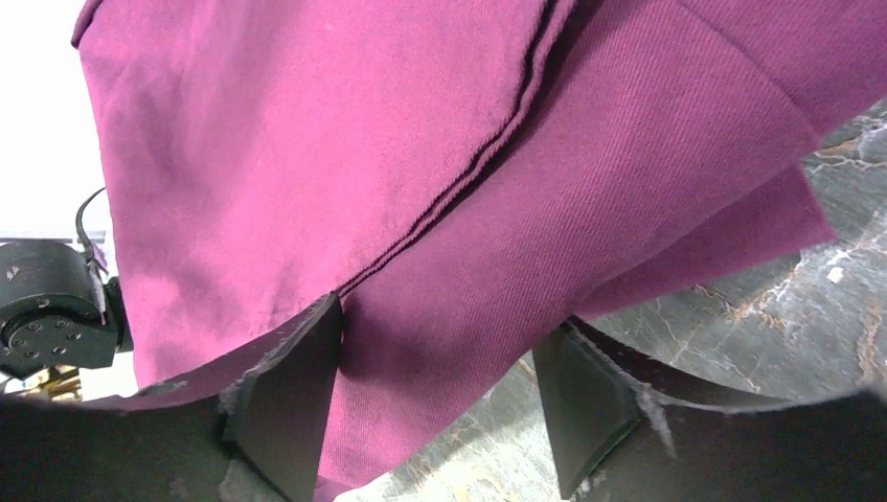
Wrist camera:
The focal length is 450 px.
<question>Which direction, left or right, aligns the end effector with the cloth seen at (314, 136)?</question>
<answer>left</answer>
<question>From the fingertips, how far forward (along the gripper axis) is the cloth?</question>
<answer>approximately 0.062 m</answer>
